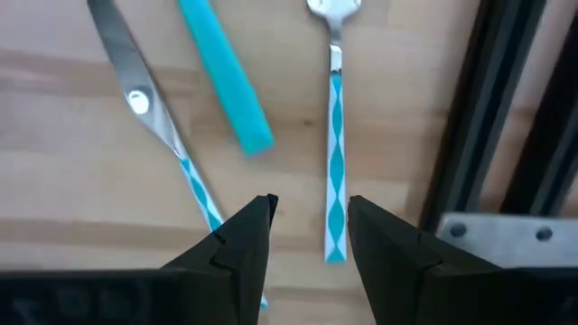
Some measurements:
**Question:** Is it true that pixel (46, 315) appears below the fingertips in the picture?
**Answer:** Yes.

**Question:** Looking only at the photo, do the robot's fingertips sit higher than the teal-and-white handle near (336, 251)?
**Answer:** Yes.

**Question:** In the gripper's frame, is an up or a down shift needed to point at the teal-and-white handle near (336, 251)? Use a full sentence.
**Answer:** In gripper coordinates, the vertical direction toward the teal-and-white handle near (336, 251) is down.

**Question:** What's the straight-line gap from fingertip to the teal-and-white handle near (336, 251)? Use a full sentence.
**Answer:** Measured from the fingertips, the teal-and-white handle near (336, 251) is 11.3 cm away.

